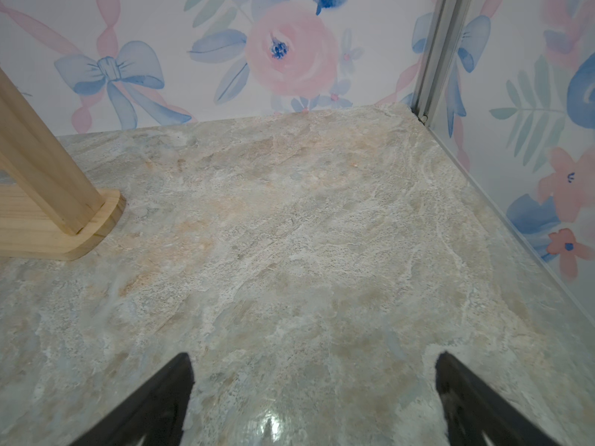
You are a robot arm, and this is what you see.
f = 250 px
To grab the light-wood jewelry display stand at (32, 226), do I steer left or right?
left

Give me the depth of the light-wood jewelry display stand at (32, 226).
26.4 cm

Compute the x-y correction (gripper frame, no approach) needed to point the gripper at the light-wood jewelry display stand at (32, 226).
left 30.5 cm; down 3.3 cm

